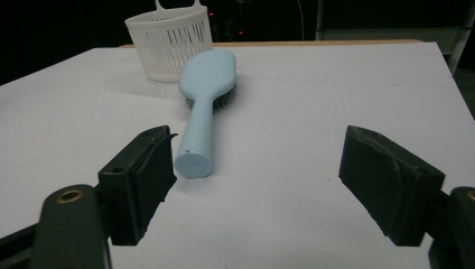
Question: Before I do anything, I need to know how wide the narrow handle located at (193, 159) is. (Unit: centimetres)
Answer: The narrow handle located at (193, 159) measures 2.6 cm across.

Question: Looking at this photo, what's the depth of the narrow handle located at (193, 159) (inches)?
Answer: The narrow handle located at (193, 159) has a depth from the camera of 7.6 in.

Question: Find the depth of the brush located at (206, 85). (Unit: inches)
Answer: Looking through the camera, the brush located at (206, 85) is about 11.0 in away.

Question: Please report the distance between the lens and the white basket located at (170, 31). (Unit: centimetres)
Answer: The white basket located at (170, 31) sits 34.0 cm from the camera.

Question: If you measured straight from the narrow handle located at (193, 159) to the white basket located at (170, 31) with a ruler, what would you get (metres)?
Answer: Going straight from the narrow handle located at (193, 159) to the white basket located at (170, 31) covers 0.228 m.

